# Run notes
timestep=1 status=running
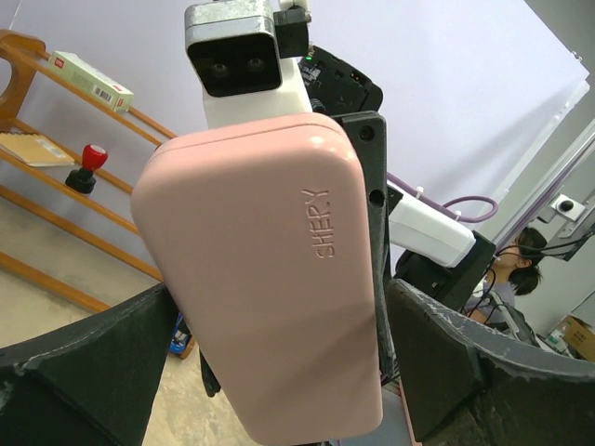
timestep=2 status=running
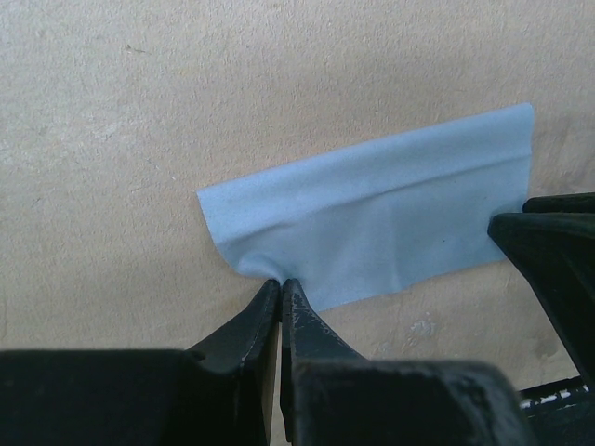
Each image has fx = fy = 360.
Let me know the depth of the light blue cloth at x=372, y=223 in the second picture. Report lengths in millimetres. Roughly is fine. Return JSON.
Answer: {"value_mm": 151}
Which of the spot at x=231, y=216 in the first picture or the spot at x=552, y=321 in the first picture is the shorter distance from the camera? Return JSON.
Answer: {"value": "spot at x=231, y=216 in the first picture"}
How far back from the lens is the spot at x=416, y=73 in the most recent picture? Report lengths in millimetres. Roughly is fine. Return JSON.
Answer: {"value_mm": 140}
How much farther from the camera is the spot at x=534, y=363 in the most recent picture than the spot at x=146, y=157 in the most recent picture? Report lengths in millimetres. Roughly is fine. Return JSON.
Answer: {"value_mm": 60}
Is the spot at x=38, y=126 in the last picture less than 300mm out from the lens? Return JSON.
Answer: {"value": true}
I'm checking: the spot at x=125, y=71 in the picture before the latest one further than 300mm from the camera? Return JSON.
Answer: {"value": true}
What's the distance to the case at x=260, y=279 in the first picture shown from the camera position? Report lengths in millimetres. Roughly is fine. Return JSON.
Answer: {"value_mm": 116}
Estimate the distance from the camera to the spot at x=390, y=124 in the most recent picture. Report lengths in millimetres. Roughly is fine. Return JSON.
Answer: {"value_mm": 143}
